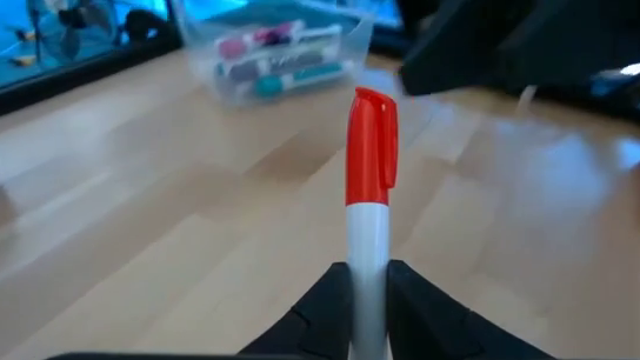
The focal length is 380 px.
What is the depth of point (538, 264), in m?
0.255
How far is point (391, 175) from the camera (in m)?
0.109
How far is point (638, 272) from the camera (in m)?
0.255
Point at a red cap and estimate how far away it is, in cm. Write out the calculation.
Position in the image: (373, 119)
Edge pixels: (347, 146), (397, 146)
Size in the image = 397 - 347 = 50 px
True size ≈ 1.4 cm
Distance from the camera = focal length * true size / size in the image = 380 * 1.4 / 50 = 10.6 cm
